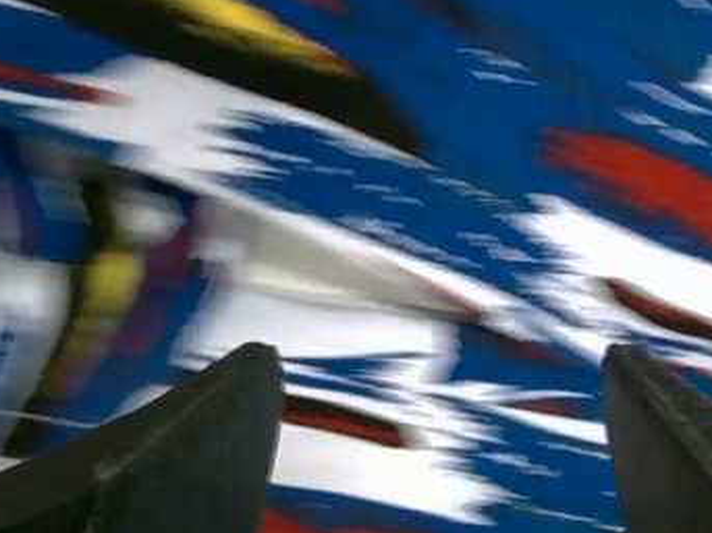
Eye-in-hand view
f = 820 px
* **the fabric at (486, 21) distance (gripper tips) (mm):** 184
